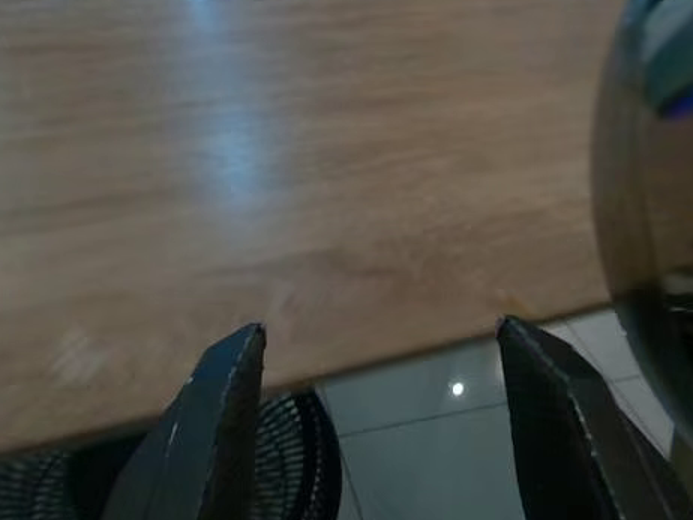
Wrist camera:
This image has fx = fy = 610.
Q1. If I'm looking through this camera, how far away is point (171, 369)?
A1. Measured from the camera, point (171, 369) is 21.6 cm away.

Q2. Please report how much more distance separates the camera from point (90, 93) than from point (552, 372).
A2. From the viewpoint, point (90, 93) is farther than point (552, 372) by approximately 30.5 cm.

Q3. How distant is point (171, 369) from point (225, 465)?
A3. distance from point (225, 465) to point (171, 369) is roughly 14.9 cm

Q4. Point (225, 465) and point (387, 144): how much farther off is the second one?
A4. The difference in camera distance, point (387, 144) minus point (225, 465), is 28.0 cm.

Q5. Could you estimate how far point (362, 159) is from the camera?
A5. From the look of it, point (362, 159) is 34.1 cm from the camera.

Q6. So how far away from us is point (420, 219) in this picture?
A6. Point (420, 219) appears at a camera distance of 29.7 cm.

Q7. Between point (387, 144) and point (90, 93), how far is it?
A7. Taking depth into account, point (90, 93) and point (387, 144) are 19.7 cm apart.

